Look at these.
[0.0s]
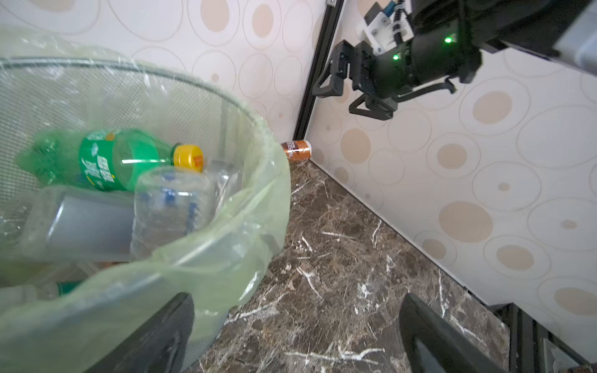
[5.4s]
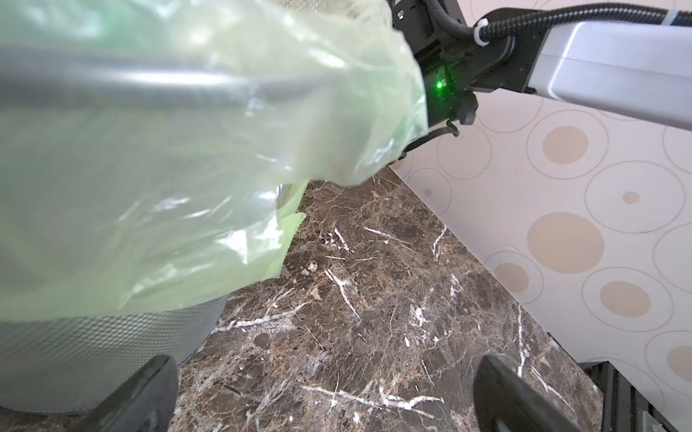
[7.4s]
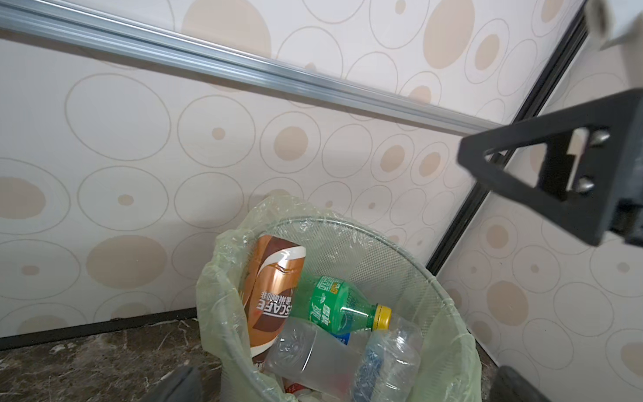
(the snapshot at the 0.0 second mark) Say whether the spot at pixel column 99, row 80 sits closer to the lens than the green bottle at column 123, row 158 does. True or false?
false
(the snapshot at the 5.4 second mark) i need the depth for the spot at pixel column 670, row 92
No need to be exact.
Measured from the camera, the spot at pixel column 670, row 92 is 201mm away.
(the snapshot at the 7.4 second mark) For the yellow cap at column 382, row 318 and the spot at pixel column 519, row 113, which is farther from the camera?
Seen from the camera, of the yellow cap at column 382, row 318 and the spot at pixel column 519, row 113 the further one is the spot at pixel column 519, row 113.
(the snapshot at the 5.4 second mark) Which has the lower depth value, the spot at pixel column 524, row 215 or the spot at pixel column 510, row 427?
Of the spot at pixel column 524, row 215 and the spot at pixel column 510, row 427, nearest the camera position is the spot at pixel column 510, row 427.
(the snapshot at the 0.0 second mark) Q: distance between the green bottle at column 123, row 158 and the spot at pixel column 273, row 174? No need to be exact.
The straight-line distance between the green bottle at column 123, row 158 and the spot at pixel column 273, row 174 is 146mm.
